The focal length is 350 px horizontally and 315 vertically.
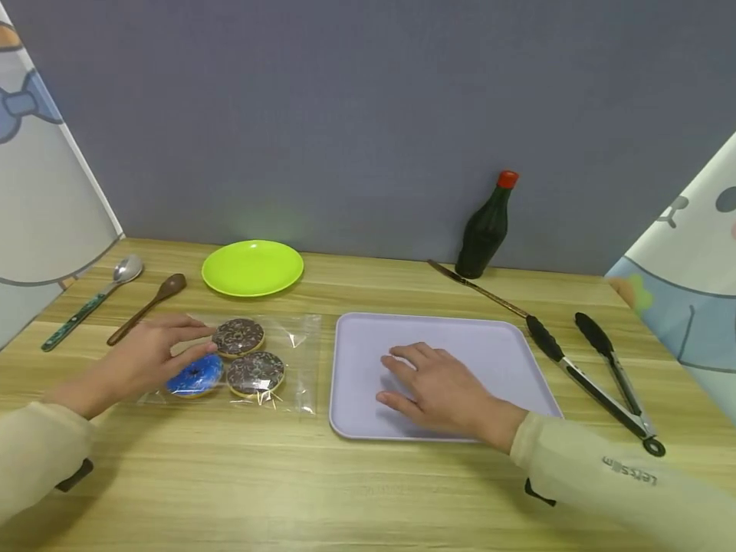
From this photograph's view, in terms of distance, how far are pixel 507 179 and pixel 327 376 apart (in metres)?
0.44

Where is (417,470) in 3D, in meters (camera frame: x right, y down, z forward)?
(0.055, 0.241, 0.386)

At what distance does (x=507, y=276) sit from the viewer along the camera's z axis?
2.361ft

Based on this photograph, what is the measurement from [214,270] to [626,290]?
79.6 cm

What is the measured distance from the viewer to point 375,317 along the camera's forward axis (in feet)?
1.84

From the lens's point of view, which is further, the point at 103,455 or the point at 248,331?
the point at 248,331

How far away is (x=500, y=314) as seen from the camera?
23.85 inches

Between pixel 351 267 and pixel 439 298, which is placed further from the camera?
pixel 351 267

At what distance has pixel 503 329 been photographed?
565mm

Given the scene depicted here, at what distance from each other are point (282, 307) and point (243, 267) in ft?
0.34

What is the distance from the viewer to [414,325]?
1.817ft

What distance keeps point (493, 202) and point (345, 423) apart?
0.45 metres

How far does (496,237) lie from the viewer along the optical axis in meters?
0.63

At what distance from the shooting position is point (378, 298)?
0.60 m

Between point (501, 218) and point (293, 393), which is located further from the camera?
point (501, 218)

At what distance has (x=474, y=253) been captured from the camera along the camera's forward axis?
650mm

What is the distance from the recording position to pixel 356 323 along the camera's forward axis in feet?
1.78

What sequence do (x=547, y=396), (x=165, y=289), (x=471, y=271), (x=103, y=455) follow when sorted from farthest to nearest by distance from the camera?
(x=471, y=271), (x=165, y=289), (x=547, y=396), (x=103, y=455)

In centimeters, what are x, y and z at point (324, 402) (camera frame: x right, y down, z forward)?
(-5.6, 17.9, 43.9)

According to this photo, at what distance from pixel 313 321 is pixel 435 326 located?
196mm

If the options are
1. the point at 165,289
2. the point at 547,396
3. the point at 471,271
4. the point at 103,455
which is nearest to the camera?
the point at 103,455

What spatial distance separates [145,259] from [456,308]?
0.57 meters

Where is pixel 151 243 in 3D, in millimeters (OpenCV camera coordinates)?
(-431, -71, 688)
